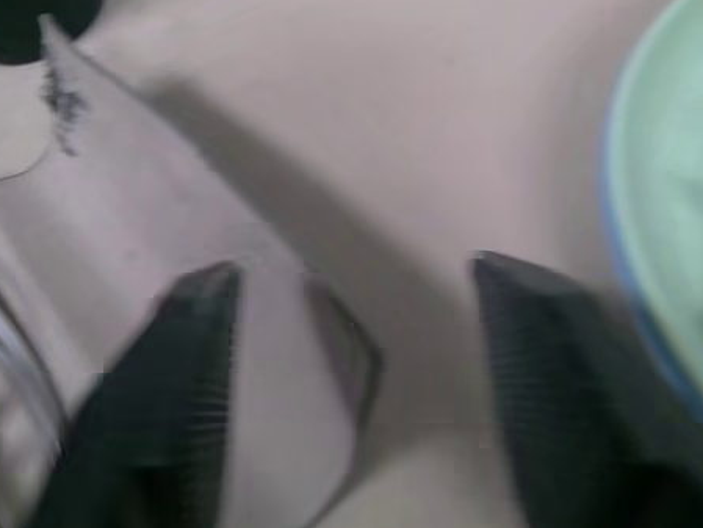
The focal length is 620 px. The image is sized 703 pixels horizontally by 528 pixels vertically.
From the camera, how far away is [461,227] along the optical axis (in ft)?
0.511

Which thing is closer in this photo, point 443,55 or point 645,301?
point 645,301

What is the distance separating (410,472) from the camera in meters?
0.127

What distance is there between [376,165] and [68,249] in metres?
0.092

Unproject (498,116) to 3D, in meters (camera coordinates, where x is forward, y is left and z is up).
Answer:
(0.172, -0.040, 0.040)

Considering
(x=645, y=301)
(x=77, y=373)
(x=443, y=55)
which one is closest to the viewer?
(x=645, y=301)

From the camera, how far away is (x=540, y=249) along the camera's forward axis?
5.77 inches

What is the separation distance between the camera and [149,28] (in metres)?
0.225

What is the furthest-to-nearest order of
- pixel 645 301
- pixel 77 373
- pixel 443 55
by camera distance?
pixel 443 55, pixel 77 373, pixel 645 301

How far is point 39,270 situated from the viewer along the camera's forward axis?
168mm

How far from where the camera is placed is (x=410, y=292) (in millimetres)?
148

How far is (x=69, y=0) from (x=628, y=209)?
203mm

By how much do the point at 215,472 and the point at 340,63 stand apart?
15.0 centimetres

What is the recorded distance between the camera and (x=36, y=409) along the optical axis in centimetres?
14.6

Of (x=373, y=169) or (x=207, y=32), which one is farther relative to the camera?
(x=207, y=32)

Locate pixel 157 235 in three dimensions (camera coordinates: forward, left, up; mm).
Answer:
(168, 54, 8)

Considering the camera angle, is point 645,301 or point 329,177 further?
point 329,177

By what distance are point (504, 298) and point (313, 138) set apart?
105mm

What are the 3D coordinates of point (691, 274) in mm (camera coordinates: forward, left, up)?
(135, -71, -2)

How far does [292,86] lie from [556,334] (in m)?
0.143

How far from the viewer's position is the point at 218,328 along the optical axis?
81 mm

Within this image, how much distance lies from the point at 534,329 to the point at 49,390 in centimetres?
12.2

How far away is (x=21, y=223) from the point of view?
17.9cm
